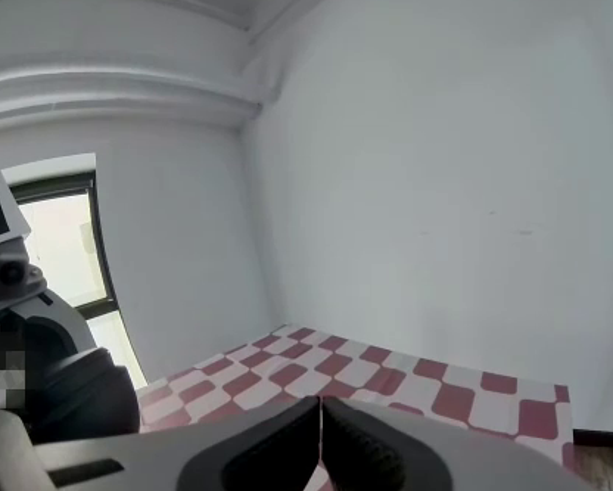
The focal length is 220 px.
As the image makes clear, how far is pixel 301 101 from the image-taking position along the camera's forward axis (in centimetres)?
125.9

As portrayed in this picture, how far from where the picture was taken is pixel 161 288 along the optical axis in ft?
4.05

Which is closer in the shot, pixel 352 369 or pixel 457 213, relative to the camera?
pixel 352 369

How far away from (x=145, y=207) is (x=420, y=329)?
1.68 m

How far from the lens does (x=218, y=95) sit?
1.32 metres

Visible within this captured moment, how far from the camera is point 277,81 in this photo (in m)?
1.37

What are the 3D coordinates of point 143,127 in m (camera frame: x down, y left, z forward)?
(-0.787, 1.034, 1.219)

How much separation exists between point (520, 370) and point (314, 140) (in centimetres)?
152.8

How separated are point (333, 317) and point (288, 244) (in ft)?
1.88

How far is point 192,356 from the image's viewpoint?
4.262 ft

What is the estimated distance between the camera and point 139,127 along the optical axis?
1.20 m

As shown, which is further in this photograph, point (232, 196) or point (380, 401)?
point (232, 196)

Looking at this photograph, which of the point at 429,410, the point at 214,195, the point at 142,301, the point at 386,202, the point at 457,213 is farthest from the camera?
the point at 214,195

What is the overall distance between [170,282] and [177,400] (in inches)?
41.34

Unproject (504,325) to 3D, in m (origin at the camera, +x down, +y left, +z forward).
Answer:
(0.294, -0.808, 0.674)

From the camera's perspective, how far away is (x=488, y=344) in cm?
71.7

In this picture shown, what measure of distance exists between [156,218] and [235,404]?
50.44 inches

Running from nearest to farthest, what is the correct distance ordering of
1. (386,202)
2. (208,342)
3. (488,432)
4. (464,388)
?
1. (488,432)
2. (464,388)
3. (386,202)
4. (208,342)

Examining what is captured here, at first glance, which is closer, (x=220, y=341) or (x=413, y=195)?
(x=413, y=195)

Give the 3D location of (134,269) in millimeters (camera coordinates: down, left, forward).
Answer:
(105, 1012, 1141)

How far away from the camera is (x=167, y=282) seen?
1.27 metres

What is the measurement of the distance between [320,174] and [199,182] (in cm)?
84.6

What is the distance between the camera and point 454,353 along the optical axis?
82.1 cm
